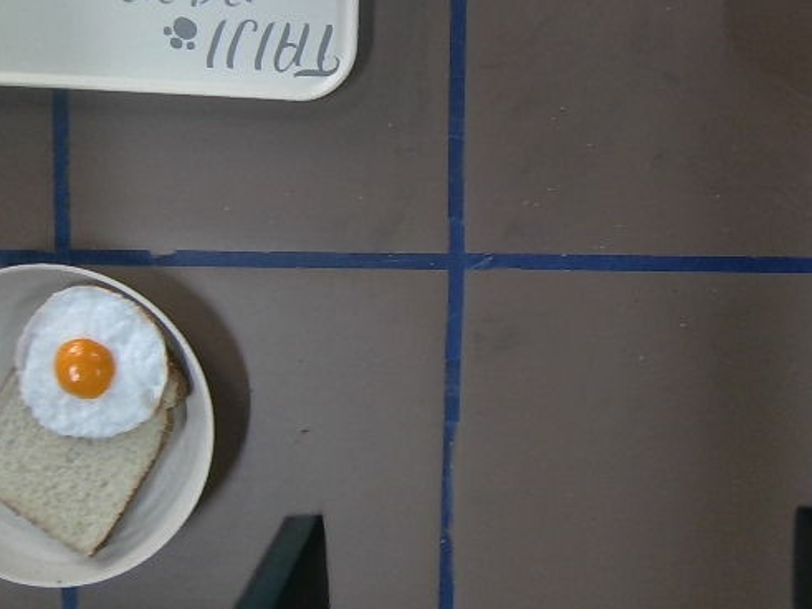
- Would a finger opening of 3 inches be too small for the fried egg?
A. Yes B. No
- A. Yes
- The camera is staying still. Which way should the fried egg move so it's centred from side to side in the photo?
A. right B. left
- A. right
